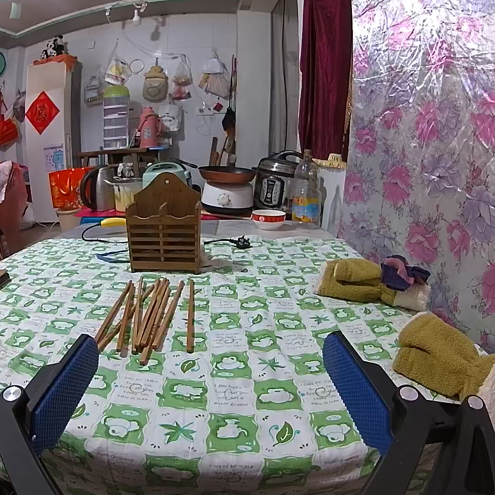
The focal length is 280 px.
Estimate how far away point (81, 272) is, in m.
0.528
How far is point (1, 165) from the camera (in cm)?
147.6
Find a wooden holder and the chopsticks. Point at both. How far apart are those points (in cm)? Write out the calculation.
Wooden holder: pixel (163, 231), depth: about 52.5 cm
Chopsticks: pixel (148, 314), depth: about 37.4 cm
Gap across the image: about 12.9 cm
Depth gap = 52.5 - 37.4 = 15.1 cm
Distance = sqrt(gap across the image^2 + depth gap^2) = sqrt(12.9^2 + 15.1^2) = 19.9 cm
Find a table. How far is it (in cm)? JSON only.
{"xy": [300, 475], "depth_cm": 16.3}
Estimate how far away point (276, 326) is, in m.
0.362
